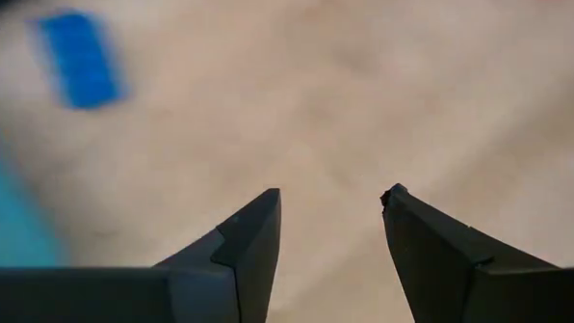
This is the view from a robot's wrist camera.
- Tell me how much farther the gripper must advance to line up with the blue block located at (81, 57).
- about 0.133 meters
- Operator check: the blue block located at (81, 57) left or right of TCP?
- left
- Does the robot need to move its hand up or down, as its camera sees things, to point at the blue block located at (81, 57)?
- up
